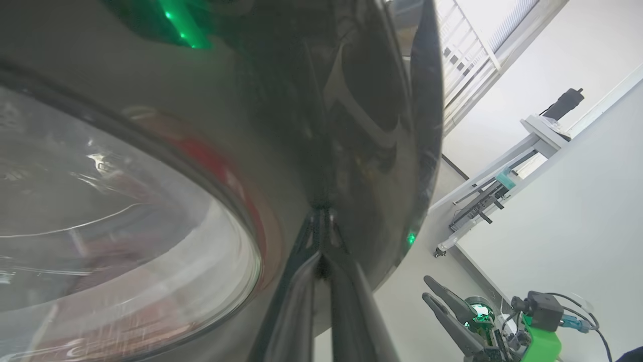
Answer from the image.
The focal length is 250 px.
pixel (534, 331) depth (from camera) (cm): 32.7
